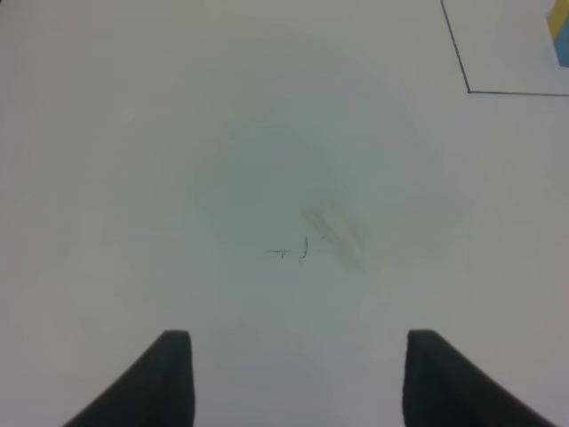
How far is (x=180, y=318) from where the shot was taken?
1.234 ft

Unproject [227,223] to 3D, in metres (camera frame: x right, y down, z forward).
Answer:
(-0.044, 0.010, 0.422)

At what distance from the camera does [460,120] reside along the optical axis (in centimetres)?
50.3

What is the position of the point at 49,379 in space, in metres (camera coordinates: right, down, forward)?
(-0.149, 0.108, 0.348)

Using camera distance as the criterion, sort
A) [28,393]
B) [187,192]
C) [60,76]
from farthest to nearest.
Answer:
1. [60,76]
2. [187,192]
3. [28,393]

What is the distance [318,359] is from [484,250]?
159 millimetres

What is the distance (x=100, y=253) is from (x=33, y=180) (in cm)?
9.4

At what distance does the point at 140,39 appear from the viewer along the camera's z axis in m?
0.545

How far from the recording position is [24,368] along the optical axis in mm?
351

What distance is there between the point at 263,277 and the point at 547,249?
0.222 metres

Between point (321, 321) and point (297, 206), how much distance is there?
9.9 centimetres

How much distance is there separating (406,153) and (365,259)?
11.7 centimetres

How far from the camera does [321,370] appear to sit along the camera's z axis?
36.0 cm

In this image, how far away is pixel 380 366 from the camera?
36.4 cm

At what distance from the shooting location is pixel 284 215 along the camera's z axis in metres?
0.429

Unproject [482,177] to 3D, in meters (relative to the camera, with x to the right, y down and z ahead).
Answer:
(0.169, -0.028, 0.464)

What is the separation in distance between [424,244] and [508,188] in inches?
3.89

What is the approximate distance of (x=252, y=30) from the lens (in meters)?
0.562

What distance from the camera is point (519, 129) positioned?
499mm

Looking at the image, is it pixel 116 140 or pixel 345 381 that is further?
pixel 116 140

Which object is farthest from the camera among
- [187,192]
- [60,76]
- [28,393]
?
[60,76]

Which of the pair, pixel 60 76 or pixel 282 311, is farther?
pixel 60 76

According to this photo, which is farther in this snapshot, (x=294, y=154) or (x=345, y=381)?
(x=294, y=154)
